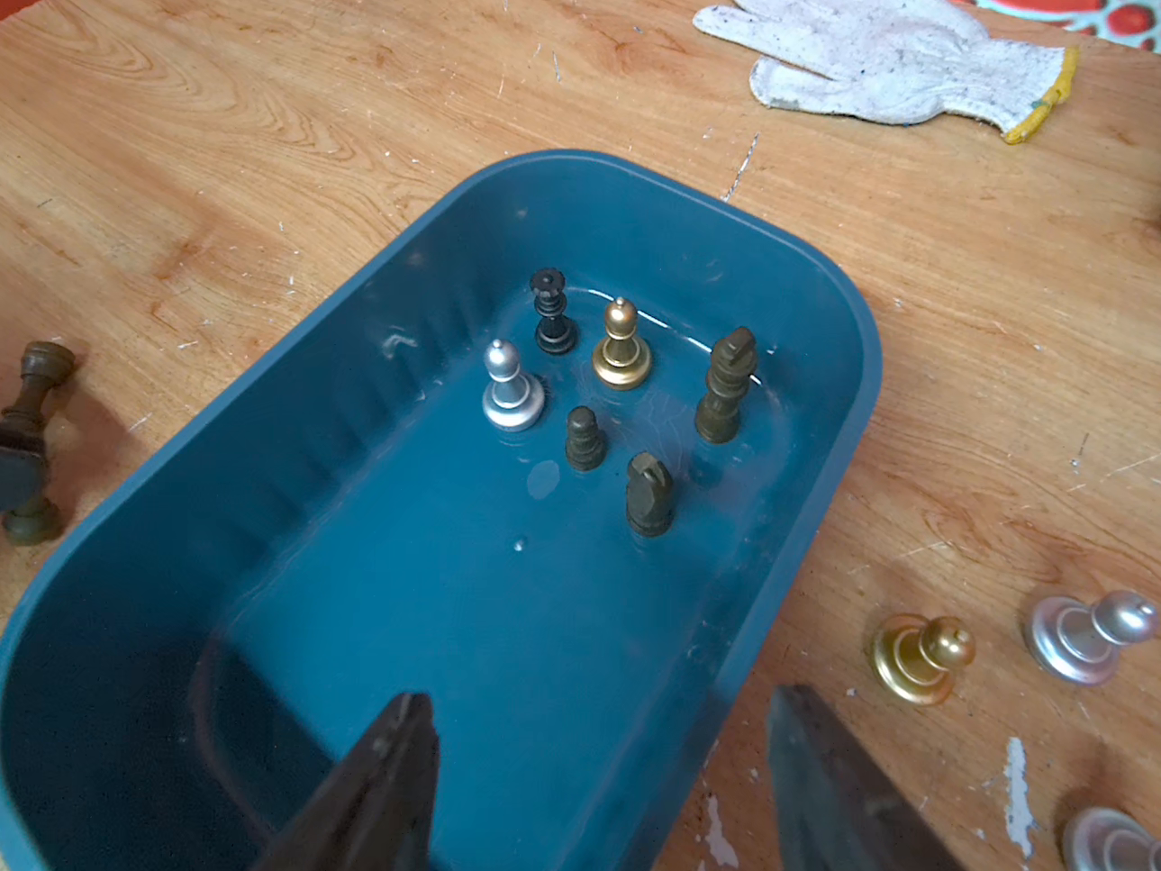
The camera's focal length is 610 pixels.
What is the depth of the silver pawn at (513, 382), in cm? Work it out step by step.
Real size ~ 3.5 cm
Edge pixels: (513, 346), (513, 430)
Size in the image = 430 - 346 = 84 px
Depth = focal length * real size / size in the image = 610 * 3.5 / 84 = 25.4 cm
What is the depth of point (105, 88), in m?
0.404
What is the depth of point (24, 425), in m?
0.255
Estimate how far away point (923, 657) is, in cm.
18.3
